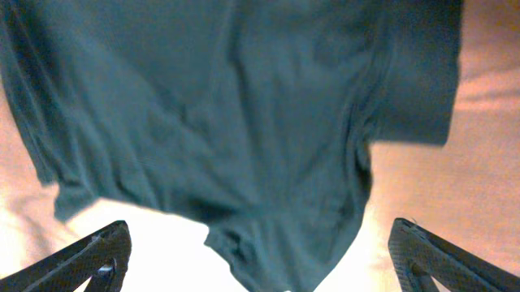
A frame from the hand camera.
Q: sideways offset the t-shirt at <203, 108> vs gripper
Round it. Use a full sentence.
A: To line the gripper up with the t-shirt at <203, 108>, it needs to move 7 cm left.
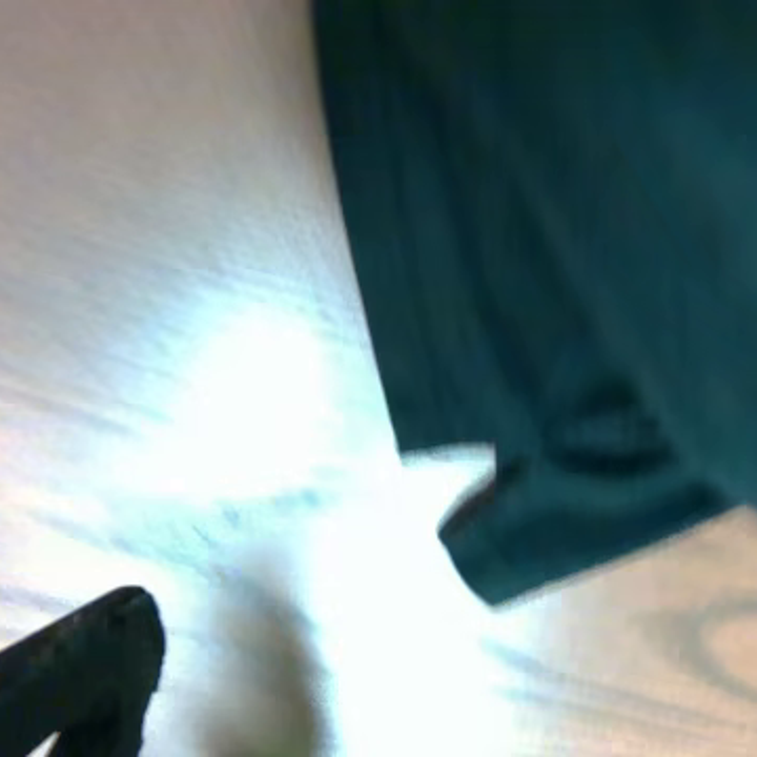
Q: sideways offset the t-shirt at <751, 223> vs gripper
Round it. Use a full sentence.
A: To line the gripper up with the t-shirt at <751, 223>, it needs to move 9 cm right.
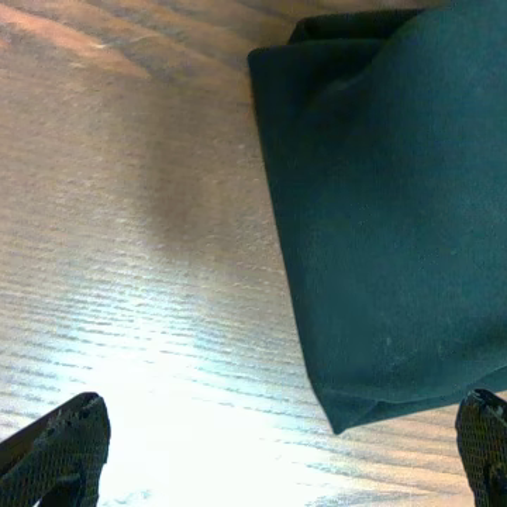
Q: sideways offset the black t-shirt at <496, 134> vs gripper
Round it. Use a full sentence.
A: To line the gripper up with the black t-shirt at <496, 134>, it needs to move 9 cm right.
